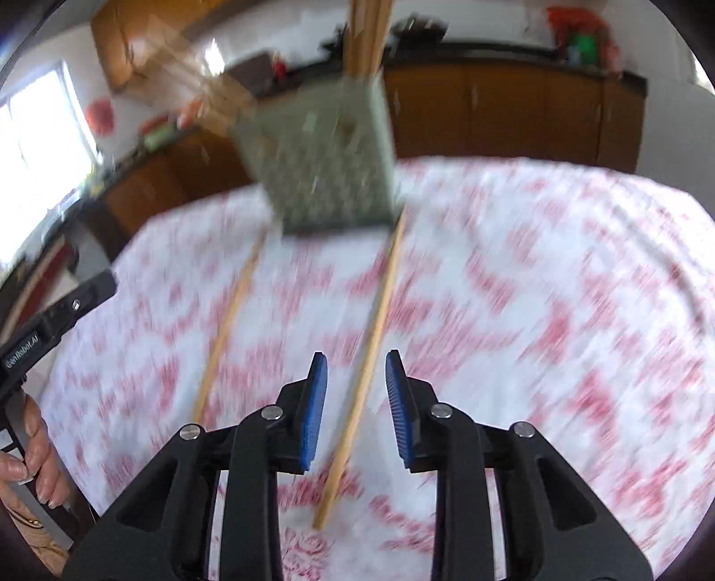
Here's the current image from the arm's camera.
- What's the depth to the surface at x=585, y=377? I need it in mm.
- around 127 millimeters
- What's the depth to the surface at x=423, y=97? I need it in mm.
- around 1021 millimeters
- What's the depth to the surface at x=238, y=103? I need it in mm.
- around 170 millimeters
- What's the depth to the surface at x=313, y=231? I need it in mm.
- around 269 millimeters
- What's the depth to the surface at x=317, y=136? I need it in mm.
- around 189 millimeters
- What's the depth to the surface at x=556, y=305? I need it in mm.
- around 169 millimeters
